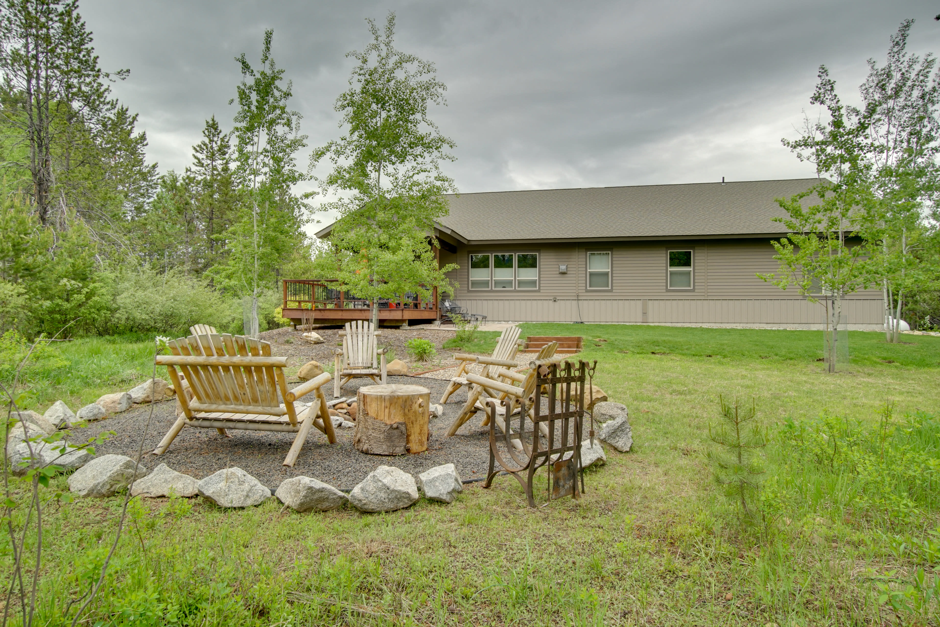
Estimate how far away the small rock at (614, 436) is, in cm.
407.4
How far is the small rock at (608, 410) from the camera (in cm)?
450.0
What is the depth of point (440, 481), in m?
3.018
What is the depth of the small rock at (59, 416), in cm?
437.5
